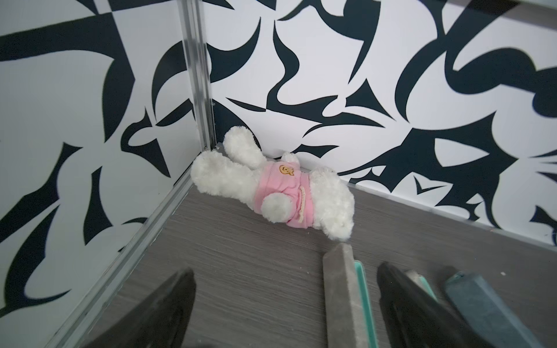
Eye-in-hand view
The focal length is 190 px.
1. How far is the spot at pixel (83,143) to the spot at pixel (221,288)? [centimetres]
It's about 27.9 centimetres.
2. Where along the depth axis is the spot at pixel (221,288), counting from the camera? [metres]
0.311 metres from the camera.
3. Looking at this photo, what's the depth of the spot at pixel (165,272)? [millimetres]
Roughly 313 millimetres from the viewpoint.
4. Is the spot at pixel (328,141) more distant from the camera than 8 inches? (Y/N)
Y
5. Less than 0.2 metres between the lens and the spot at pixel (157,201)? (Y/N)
N
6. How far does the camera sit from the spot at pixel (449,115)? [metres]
Maybe 0.393 metres.
